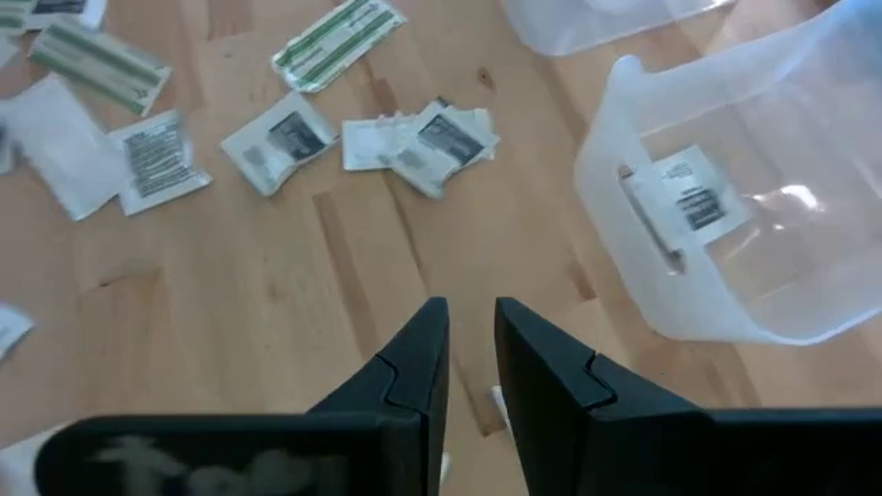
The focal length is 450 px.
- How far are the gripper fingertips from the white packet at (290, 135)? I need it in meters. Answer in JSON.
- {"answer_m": 0.206}
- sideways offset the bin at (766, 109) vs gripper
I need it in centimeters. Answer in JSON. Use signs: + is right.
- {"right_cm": 20.6}
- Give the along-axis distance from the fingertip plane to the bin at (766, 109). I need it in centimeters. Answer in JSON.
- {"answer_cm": 21.0}
